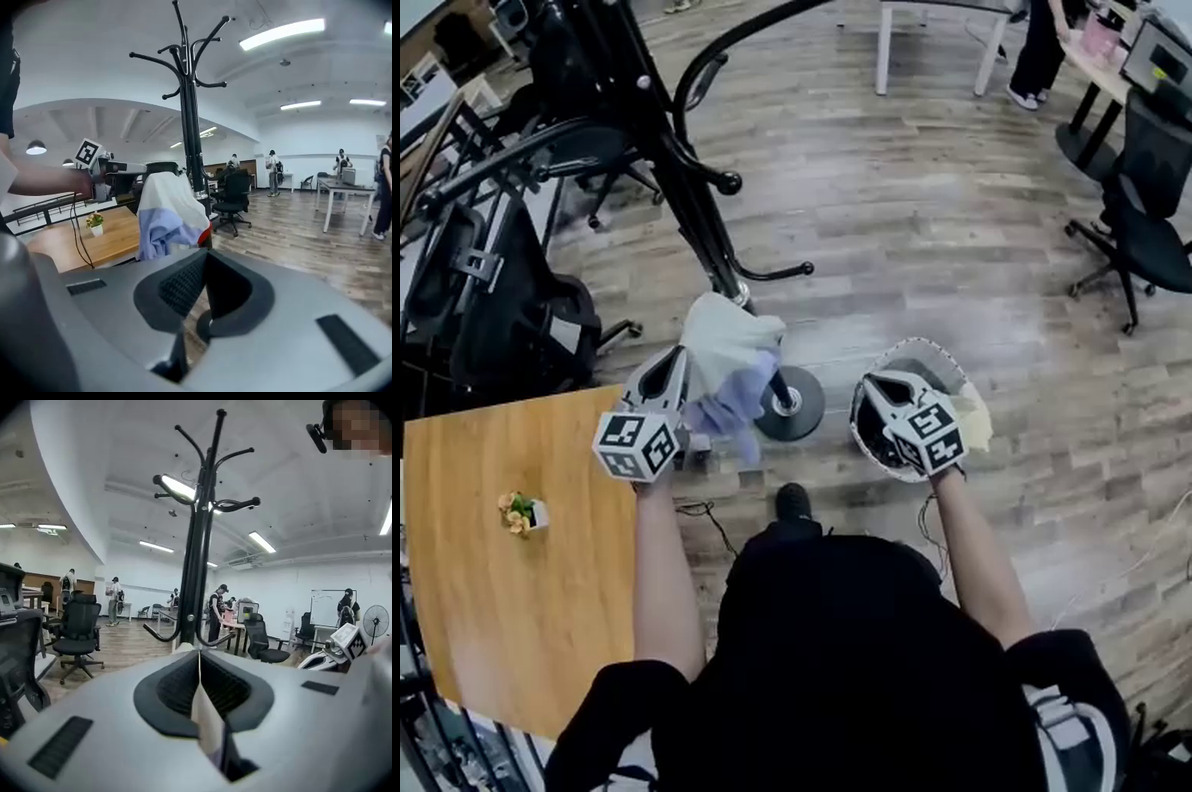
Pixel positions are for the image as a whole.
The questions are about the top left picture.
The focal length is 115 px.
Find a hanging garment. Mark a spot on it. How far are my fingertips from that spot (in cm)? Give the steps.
Where the fingertips would meet: pixel (200, 249), depth ~ 10.7 cm
Hanging garment: pixel (166, 215), depth ~ 25.7 cm
Ahead = object depth - fingertip depth = 25.7 - 10.7 = 15.0 cm
Right of the fingertips ~ -8.8 cm
Down from the fingertips ~ -0.6 cm
Straight-line distance = sqrt(ahead**2 + right**2 + down**2) = sqrt(15.0**2 + (-8.8)**2 + (-0.6)**2) = 17.4 cm
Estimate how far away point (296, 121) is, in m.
3.246
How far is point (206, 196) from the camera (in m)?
0.355
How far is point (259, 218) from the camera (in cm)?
222.6
